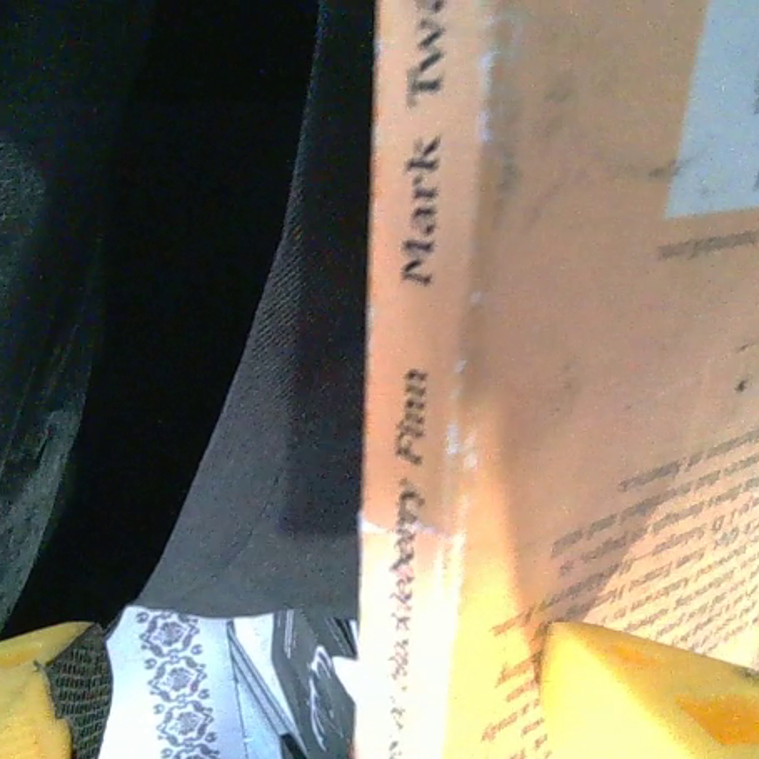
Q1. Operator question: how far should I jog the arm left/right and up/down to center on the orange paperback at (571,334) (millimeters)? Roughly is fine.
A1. 27 right / 48 up

